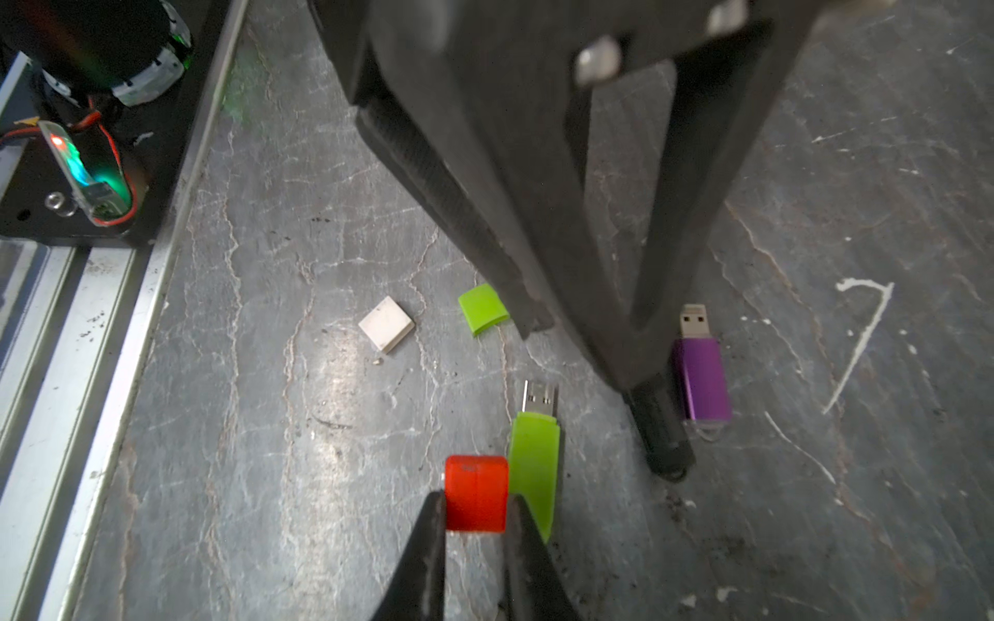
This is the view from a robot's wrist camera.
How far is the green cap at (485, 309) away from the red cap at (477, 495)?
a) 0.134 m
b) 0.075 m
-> b)
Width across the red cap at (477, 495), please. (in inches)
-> 0.7 in
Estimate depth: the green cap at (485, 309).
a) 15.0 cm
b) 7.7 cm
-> a)
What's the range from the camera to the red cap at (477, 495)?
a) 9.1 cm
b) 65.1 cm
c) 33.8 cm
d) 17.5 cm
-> a)
